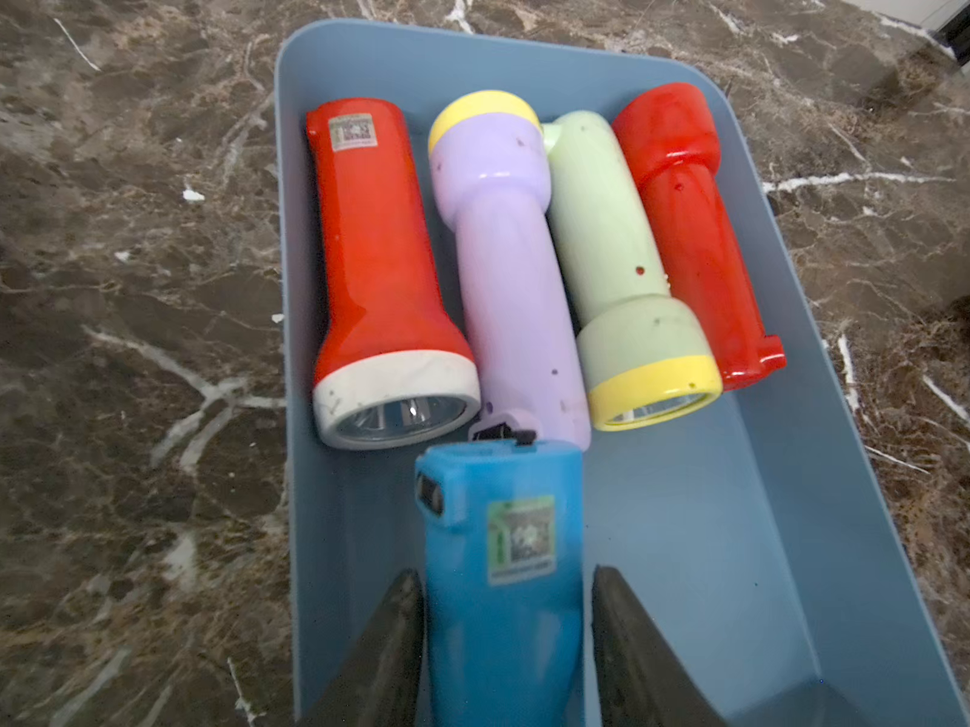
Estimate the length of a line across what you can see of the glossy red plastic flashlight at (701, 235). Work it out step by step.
Actual span ≈ 12.2 cm
Endpoints: (650, 90), (754, 382)
Span in pixels = √((754 - 650)² + (382 - 90)²) = 310 px
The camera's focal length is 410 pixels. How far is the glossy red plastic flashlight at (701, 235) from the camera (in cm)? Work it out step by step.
Depth = focal length × actual span / span in pixels = 410 × 12.2 / 310 = 16.1 cm
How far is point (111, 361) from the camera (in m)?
0.133
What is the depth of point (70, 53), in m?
0.160
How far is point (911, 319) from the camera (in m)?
0.237
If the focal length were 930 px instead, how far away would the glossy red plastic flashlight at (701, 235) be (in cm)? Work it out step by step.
Depth = focal length × actual span / span in pixels = 930 × 12.2 / 310 = 36.6 cm
